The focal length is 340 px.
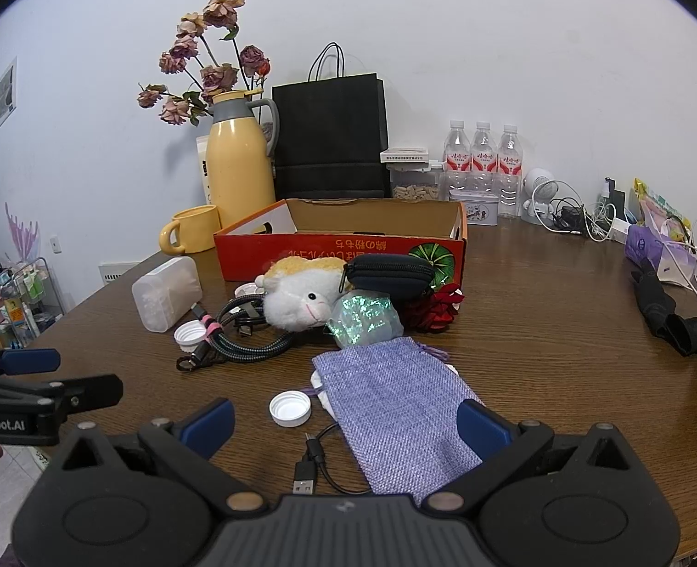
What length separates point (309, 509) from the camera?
0.049 m

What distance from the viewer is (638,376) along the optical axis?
230 millimetres

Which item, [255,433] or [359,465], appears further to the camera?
[255,433]

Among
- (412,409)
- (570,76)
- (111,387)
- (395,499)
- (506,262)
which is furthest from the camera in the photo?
(570,76)

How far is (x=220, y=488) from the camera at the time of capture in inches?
2.17

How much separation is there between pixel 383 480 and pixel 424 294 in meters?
0.171

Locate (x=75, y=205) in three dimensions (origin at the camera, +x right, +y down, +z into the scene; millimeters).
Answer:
(-1178, -380, 1104)

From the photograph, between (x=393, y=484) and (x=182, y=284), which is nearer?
(x=393, y=484)

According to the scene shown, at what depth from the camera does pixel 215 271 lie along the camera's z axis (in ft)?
1.704

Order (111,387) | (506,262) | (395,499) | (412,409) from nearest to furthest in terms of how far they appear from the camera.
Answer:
1. (395,499)
2. (111,387)
3. (412,409)
4. (506,262)

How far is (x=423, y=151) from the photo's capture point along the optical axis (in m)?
0.735

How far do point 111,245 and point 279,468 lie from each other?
1343 mm

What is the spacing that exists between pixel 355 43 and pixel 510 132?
42.8cm

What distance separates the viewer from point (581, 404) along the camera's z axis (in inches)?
8.50

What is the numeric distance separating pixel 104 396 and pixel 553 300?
1.489ft

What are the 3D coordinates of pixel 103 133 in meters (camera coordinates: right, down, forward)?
(-0.899, -0.590, 0.936)

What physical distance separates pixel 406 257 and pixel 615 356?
241mm

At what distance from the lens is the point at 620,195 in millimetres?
621

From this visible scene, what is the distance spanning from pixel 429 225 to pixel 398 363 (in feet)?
1.240

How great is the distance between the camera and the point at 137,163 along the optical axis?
37.88 inches

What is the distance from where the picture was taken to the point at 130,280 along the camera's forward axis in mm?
534

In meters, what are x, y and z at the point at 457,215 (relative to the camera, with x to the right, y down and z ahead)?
(0.182, -0.118, 0.550)
